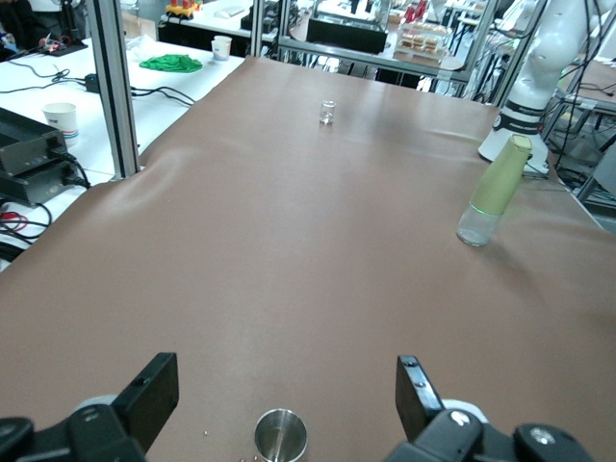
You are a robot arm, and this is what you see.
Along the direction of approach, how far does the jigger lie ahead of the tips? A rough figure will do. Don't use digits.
Sixteen centimetres
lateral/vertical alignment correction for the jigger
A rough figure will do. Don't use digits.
Two centimetres left / fourteen centimetres down
